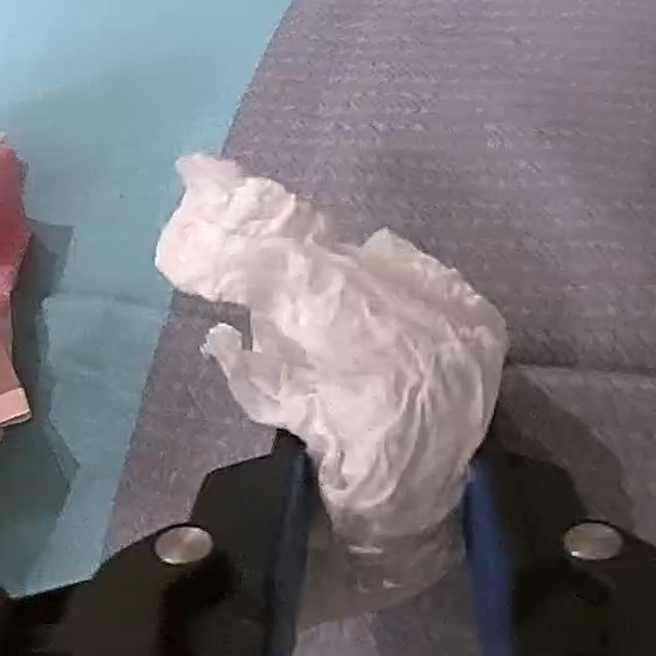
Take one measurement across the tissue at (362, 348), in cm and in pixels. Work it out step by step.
Real span: about 4.1 cm
Endpoints: (237, 404), (481, 295)
Span in pixels = sqrt((481 - 237)^2 + (404 - 295)^2) = 267 px
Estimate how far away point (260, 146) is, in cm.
18.6
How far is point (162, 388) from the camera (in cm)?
15.7
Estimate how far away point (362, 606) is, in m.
0.104
